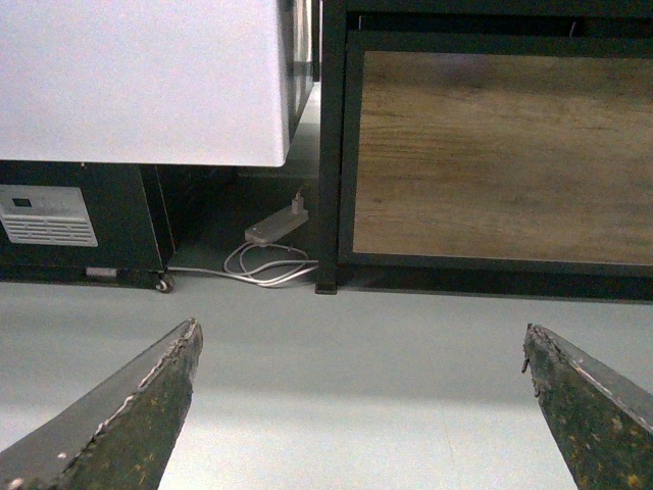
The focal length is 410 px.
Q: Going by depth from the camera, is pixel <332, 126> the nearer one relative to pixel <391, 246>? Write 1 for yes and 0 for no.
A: 1
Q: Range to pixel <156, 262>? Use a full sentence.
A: Relative to the camera, pixel <156, 262> sits at a depth of 94.6 cm.
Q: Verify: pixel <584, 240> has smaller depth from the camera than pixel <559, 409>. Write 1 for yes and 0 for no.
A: 0
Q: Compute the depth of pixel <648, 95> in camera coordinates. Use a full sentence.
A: Pixel <648, 95> appears at a camera distance of 70.3 cm.
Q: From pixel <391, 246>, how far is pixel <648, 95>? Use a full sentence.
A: In the real scene, pixel <391, 246> and pixel <648, 95> are separated by 53.0 cm, point to point.
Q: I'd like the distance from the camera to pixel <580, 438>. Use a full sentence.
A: The distance from the camera to pixel <580, 438> is 8.1 cm.
